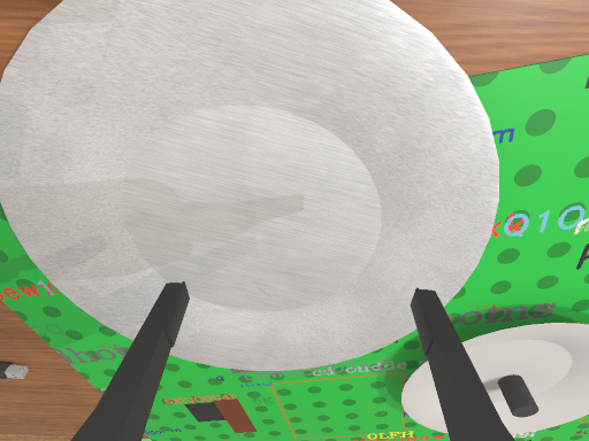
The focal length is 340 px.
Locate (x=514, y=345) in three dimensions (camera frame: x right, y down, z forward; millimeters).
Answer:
(154, 87, 239)

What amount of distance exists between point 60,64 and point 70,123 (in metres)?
0.024

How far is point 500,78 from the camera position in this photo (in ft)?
0.451

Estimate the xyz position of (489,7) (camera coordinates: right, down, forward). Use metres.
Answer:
(0.071, -0.077, 0.124)

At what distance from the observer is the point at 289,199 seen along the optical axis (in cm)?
16.9

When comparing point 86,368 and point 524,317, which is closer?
point 524,317

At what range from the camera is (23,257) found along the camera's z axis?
0.664ft

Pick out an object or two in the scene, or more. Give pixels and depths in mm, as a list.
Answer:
- cap (518, 396): 250 mm
- plate (247, 170): 160 mm

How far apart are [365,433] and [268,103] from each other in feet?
1.107

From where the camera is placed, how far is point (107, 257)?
0.618 ft

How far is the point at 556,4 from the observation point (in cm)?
12.3

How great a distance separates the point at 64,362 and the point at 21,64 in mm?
242

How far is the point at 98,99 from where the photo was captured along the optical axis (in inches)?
5.28

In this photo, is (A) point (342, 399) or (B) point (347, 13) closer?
(B) point (347, 13)

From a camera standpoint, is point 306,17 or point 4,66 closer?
point 306,17

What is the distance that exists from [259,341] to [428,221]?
136 millimetres

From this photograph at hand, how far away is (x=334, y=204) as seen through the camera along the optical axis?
0.171 metres

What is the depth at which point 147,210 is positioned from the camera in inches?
6.89
